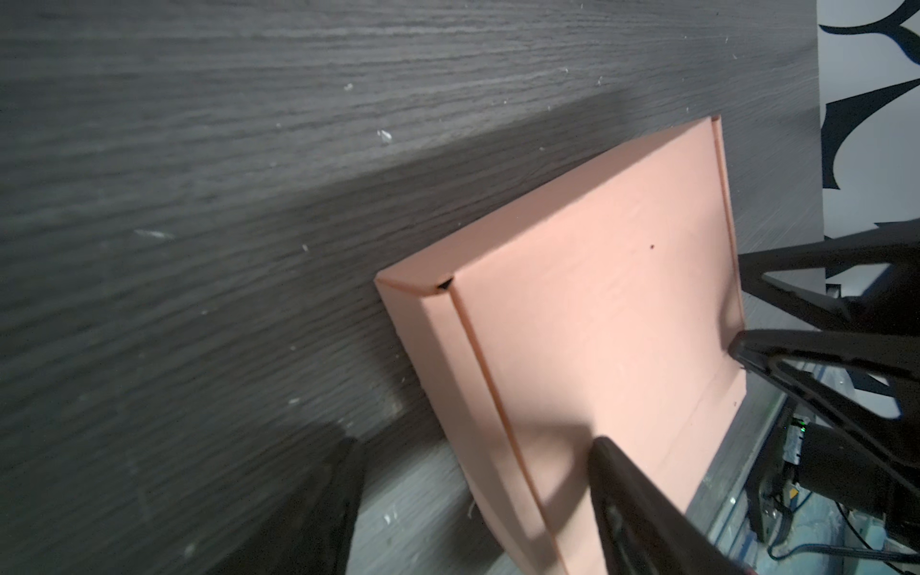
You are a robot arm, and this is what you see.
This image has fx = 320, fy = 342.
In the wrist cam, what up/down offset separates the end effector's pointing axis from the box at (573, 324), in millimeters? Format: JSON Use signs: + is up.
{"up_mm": 36}
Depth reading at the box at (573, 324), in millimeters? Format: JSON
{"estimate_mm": 89}
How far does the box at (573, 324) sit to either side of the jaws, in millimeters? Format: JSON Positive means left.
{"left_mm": -29}
